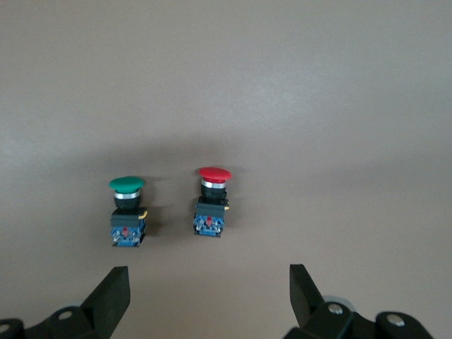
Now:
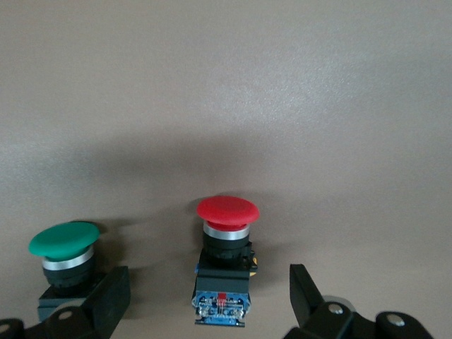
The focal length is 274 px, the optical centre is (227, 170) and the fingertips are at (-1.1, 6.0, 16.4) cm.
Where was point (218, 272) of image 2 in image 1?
[208, 206]
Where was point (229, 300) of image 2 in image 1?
[213, 221]
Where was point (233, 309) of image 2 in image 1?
[214, 226]
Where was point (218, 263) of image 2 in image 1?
[208, 200]
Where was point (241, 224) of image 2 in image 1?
[221, 180]
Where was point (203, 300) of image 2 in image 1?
[199, 220]
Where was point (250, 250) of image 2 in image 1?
[226, 196]
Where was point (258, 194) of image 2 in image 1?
[232, 167]
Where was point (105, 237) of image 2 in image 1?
[145, 187]
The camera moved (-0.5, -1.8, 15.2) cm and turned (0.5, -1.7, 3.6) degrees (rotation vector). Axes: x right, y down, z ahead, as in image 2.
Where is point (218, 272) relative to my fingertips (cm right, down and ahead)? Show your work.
Match in image 1: (208, 206)
Lens distortion: small
Without the rotation = (208, 206) rotated by (-0.5, 1.7, -3.6) degrees = (219, 209)
Parallax in y = 209 − 272 = -63 px
Pixels from centre = 209 − 170 = 39 px
Depth = (focal length × move down − pixels from centre × move ahead) / parallax = (274 × (-1.8) − 39 × 15.2) / (-63) = (-493.2 − 592.8) / (-63) = -1086 / (-63) = 17.2 cm
Right of the camera = (x − centre x) × depth / focal length = (218 − 227) × 17.2 / 274 = -0.6 cm
Down from the camera = (y − centre y) × depth / focal length = (272 − 170) × 17.2 / 274 = 6.4 cm
From the fingertips = (right, down, depth) − fingertips = (-0.6, 6.4, 17.2) − (-1.1, 6.0, 16.4) = (0.5, 0.4, 0.8) cm
Between the fingers? maybe
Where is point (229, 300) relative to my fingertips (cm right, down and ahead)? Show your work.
Match in image 1: (213, 221)
Lens distortion: small
Without the rotation = (213, 221) rotated by (-0.5, 1.7, -3.6) degrees = (224, 224)
Parallax in y = 224 − 300 = -76 px
Pixels from centre = 224 − 170 = 54 px
Depth = (focal length × move down − pixels from centre × move ahead) / parallax = (274 × (-1.8) − 54 × 15.2) / (-76) = (-493.2 − 820.8) / (-76) = -1314 / (-76) = 17.3 cm
Right of the camera = (x − centre x) × depth / focal length = (229 − 227) × 17.3 / 274 = 0.1 cm
Down from the camera = (y − centre y) × depth / focal length = (300 − 170) × 17.3 / 274 = 8.2 cm
From the fingertips = (right, down, depth) − fingertips = (0.1, 8.2, 17.3) − (-1.1, 6.0, 16.4) = (1.2, 2.2, 0.9) cm
Between the fingers? no
